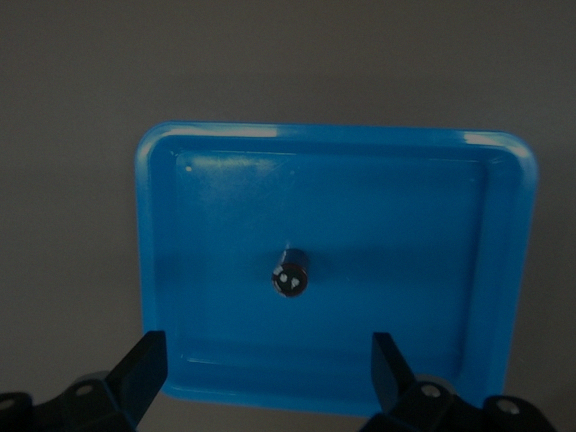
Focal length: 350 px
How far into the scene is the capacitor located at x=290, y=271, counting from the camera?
0.280 m.

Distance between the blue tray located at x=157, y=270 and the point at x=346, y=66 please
0.246 m.

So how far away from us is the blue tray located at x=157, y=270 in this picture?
0.319 m.

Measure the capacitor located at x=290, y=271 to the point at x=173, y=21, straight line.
0.239 m.

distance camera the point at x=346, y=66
0.298 m.

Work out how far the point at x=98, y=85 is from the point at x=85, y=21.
0.055 m.

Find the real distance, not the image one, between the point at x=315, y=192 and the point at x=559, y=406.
0.319 m.

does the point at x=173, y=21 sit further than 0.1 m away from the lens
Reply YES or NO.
YES.

